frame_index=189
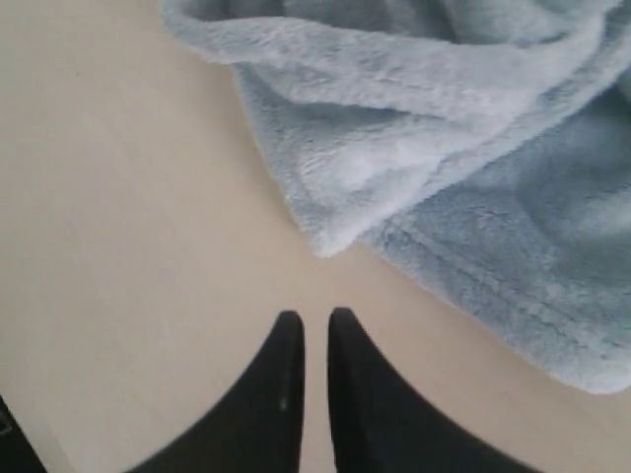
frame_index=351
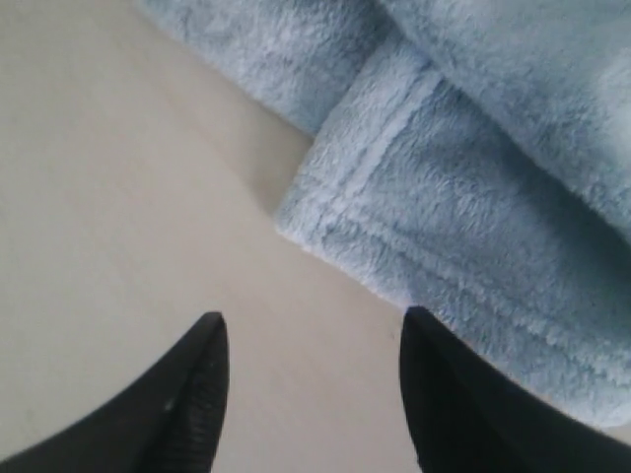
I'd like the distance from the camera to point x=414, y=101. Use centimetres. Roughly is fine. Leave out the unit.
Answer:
16
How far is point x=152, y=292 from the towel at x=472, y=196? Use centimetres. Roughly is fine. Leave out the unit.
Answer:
11
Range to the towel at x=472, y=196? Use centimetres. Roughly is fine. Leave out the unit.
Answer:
15
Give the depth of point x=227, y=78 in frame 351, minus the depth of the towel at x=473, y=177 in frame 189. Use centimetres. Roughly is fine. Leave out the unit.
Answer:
-4
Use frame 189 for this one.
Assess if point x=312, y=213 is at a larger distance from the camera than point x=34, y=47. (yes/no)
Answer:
no
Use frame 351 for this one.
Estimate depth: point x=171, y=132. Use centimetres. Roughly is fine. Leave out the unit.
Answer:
17
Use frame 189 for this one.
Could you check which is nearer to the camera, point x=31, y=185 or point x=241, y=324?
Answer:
point x=241, y=324
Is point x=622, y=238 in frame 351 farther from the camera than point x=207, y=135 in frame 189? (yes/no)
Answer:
no
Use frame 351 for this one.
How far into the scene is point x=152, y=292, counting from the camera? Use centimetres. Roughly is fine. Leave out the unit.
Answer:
17
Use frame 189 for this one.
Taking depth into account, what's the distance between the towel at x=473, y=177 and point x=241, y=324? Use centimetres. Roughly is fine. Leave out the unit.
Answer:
14
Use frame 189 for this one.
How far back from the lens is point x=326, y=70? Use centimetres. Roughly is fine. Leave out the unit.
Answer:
19
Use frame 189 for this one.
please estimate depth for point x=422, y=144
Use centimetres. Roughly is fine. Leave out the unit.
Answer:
19
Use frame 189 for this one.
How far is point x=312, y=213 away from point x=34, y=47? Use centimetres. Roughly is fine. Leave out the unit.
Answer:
27
